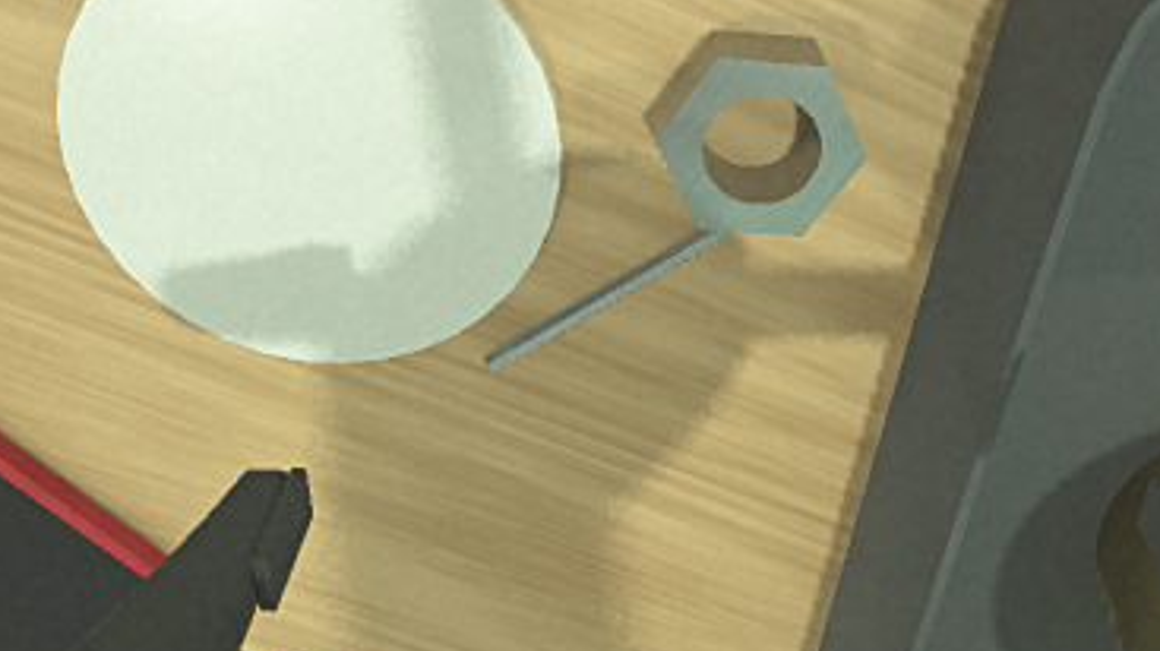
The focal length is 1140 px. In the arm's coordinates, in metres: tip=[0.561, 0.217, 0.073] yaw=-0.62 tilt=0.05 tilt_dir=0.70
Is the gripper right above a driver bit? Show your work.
Driver bit: at (605, 298)
Where the gripper would land: (700, 214)
Error right in the image ~ -0.019 m
Error up in the image ~ -0.017 m
Image right, in the arm's axes = (cos(yaw), sin(yaw)) = (cos(-0.62), sin(-0.62)) = (0.814, -0.581)
Image up, in the arm's axes = (-sin(yaw), cos(yaw)) = (0.581, 0.814)
Move = error right * image right + error up * image up = -0.019 * (0.814, -0.581) + (-0.017) * (0.581, 0.814) = (-0.025, -0.003) m
Goal = tip + move = (0.561, 0.217) + (-0.025, -0.003) = (0.536, 0.214) m
Distance to move = sqrt((-0.025)**2 + (-0.003)**2) = 0.025 m
Lined up (within 0.02 m)? 0.025 >= 0.02, so no
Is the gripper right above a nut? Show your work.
Nut: at (779, 181)
Where the gripper would land: (700, 214)
Error right in the image ~ 0.013 m
Error up in the image ~ 0.011 m
Image right, in the arm's axes = (cos(yaw), sin(yaw)) = (cos(-0.62), sin(-0.62)) = (0.814, -0.581)
Image up, in the arm's axes = (-sin(yaw), cos(yaw)) = (0.581, 0.814)
Move = error right * image right + error up * image up = 0.013 * (0.814, -0.581) + 0.011 * (0.581, 0.814) = (0.017, 0.001) m
Goal = tip + move = (0.561, 0.217) + (0.017, 0.001) = (0.578, 0.218) m
Distance to move = sqrt(0.017**2 + 0.001**2) = 0.017 m
Lined up (within 0.02 m)? 0.017 < 0.02, so yes
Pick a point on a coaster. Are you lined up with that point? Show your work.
Coaster: at (311, 131)
Where the gripper would land: (700, 214)
Error right in the image ~ -0.072 m
Error up in the image ~ 0.019 m
Image right, in the arm's axes = (cos(yaw), sin(yaw)) = (cos(-0.62), sin(-0.62)) = (0.814, -0.581)
Image up, in the arm's axes = (-sin(yaw), cos(yaw)) = (0.581, 0.814)
Move = error right * image right + error up * image up = -0.072 * (0.814, -0.581) + 0.019 * (0.581, 0.814) = (-0.048, 0.057) m
Goal = tip + move = (0.561, 0.217) + (-0.048, 0.057) = (0.513, 0.274) m
Distance to move = sqrt((-0.048)**2 + 0.057**2) = 0.075 m
Lined up (within 0.02 m)? 0.075 >= 0.02, so no
